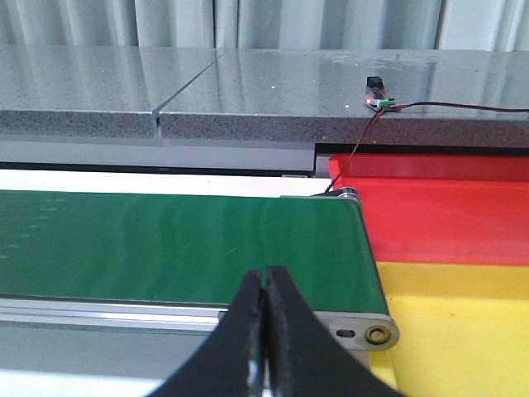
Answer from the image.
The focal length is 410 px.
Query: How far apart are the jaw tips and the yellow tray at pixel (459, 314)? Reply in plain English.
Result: 11.6 in in a straight line.
